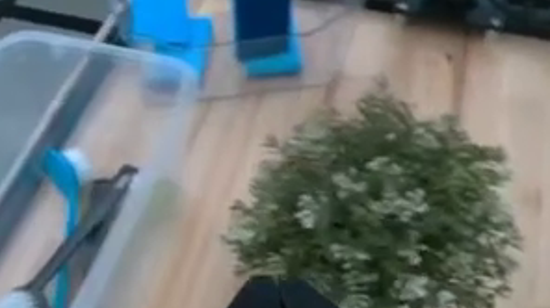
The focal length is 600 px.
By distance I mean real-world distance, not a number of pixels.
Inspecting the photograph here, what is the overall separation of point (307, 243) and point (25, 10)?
79.21 inches

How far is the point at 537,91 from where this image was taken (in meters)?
0.694

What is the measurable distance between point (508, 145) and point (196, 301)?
0.361 m

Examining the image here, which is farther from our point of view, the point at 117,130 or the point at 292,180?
the point at 117,130

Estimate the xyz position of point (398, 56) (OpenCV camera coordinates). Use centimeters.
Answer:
(14.1, -11.2, 72.6)

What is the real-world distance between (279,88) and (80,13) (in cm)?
159.6

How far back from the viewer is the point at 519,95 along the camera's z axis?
690 millimetres

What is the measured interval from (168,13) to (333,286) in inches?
17.41

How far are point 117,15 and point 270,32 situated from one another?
0.584 ft

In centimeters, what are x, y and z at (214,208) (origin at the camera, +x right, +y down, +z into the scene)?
(-6.0, 5.4, 58.3)

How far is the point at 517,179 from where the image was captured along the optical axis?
0.616 meters

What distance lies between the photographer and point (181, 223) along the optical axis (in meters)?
0.572

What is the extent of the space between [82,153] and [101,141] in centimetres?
4.5

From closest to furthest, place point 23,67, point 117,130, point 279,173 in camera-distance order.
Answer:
point 279,173 → point 23,67 → point 117,130

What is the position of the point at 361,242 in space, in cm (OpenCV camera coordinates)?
(4.8, 5.0, 34.4)

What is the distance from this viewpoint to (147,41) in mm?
695

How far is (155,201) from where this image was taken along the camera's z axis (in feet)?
1.925

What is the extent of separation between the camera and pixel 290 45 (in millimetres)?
635

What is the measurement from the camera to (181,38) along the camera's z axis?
0.708 metres

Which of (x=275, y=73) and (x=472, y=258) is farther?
(x=275, y=73)

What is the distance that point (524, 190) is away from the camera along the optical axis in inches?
23.94

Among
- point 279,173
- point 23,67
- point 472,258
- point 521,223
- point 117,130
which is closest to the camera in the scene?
point 472,258

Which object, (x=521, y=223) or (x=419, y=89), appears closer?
(x=521, y=223)
